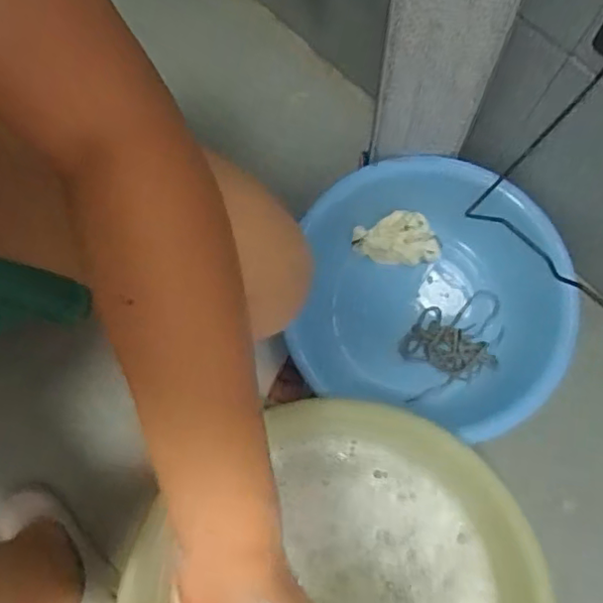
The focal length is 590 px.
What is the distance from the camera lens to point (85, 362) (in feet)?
2.464

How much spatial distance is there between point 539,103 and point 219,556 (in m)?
0.522

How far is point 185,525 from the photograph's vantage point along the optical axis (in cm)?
27.9

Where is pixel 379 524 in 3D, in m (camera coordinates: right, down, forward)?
(0.082, 0.235, 0.620)

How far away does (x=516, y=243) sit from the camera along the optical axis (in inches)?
28.50

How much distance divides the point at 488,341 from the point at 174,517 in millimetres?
564

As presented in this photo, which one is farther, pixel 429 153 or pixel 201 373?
pixel 429 153

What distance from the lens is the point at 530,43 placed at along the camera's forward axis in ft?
1.747

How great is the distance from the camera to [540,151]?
0.646m

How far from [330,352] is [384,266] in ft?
0.431

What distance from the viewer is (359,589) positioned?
62.5 cm

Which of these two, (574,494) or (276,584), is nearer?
(276,584)

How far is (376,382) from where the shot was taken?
74.5 centimetres

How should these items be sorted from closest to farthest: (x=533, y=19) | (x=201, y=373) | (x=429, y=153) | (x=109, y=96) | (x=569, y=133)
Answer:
(x=109, y=96) < (x=201, y=373) < (x=533, y=19) < (x=569, y=133) < (x=429, y=153)

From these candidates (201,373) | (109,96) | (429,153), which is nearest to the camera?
(109,96)

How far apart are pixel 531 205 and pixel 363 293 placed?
22.8 cm

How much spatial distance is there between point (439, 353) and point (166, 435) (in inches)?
20.46

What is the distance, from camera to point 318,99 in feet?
2.671

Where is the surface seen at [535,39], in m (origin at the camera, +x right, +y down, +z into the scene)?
(0.208, -0.234, 0.524)

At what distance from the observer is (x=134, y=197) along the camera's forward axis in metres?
0.261

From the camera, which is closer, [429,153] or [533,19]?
[533,19]

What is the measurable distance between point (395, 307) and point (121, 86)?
0.569 metres

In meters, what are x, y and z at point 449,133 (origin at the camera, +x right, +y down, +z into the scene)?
(0.164, -0.186, 0.652)
